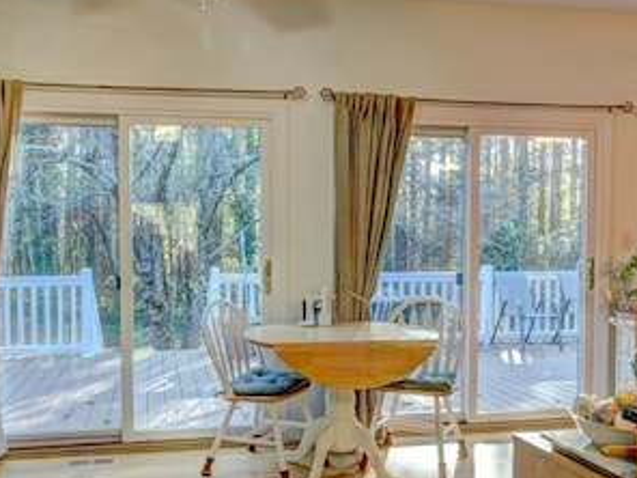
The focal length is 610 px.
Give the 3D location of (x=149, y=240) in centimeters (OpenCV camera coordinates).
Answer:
(-101, 1, 351)

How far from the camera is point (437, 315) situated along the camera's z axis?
384 centimetres

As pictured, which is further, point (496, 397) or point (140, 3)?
point (496, 397)

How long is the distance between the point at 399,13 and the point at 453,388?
87.0 inches

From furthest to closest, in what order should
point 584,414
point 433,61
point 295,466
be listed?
point 433,61 > point 295,466 > point 584,414

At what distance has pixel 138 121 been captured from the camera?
343cm

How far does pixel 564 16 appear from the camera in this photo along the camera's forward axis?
403 cm

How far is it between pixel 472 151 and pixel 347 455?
202 centimetres

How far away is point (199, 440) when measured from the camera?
3498 mm

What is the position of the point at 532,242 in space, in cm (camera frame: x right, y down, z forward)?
(138, 3, 412)

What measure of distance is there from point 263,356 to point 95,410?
1.09 metres

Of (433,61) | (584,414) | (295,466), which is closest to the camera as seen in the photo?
(584,414)

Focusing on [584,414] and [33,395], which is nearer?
[584,414]

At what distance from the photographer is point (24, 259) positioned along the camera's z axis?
132 inches

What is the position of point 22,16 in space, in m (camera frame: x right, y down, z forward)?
(-1.62, -1.21, 3.23)

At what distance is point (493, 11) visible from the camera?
154 inches

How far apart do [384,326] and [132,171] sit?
169 centimetres

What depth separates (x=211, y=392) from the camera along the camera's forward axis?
3.66 meters

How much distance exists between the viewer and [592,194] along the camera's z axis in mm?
4145

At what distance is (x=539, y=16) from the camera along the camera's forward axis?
399 centimetres

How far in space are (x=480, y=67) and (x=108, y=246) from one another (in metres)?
2.52

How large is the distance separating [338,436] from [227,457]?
2.30ft

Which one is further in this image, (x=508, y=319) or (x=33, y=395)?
(x=508, y=319)
